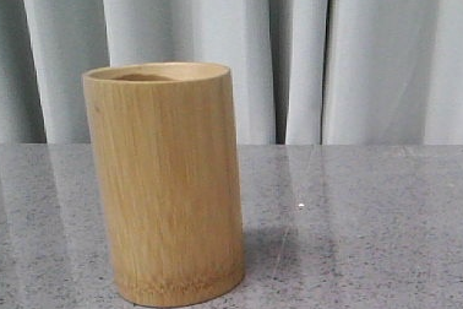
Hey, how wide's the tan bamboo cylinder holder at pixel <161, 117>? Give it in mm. My estimate is 74 millimetres.
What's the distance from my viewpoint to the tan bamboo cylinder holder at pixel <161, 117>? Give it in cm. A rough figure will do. Its depth is about 30 centimetres.
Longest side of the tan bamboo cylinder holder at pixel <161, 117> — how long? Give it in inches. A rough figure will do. Around 6 inches, longest side.
